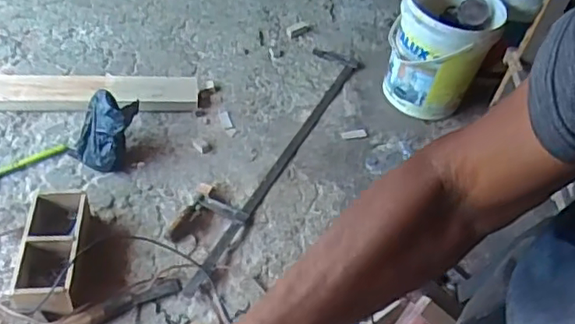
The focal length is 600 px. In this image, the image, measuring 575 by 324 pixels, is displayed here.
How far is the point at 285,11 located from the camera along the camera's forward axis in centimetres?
228.3

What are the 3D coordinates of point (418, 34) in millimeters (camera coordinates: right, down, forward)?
(380, -368, 1736)

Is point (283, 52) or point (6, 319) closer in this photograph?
point (6, 319)

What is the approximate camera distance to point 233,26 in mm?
2178

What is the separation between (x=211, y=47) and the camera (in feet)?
6.826

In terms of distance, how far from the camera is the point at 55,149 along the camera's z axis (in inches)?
66.02

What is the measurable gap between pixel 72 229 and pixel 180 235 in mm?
264

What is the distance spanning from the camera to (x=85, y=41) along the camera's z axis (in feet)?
6.563

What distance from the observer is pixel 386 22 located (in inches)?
93.69

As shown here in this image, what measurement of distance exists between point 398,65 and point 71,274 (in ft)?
3.682

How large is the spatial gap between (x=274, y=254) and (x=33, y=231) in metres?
0.582

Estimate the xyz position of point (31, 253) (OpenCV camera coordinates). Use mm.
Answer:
(-582, 208, 1364)

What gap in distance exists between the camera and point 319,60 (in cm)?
211.4

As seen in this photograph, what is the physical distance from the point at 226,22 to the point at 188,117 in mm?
513

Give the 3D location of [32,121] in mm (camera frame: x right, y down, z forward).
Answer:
(-750, -118, 1764)

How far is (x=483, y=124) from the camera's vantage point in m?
0.397

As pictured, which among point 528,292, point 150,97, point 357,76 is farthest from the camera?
point 357,76

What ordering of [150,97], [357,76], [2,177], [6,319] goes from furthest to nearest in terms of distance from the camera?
1. [357,76]
2. [150,97]
3. [2,177]
4. [6,319]

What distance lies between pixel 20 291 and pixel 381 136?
3.656ft

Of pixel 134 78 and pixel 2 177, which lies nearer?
pixel 2 177

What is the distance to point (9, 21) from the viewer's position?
2.043 metres

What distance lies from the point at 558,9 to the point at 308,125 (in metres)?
0.770

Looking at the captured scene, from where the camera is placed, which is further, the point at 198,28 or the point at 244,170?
the point at 198,28
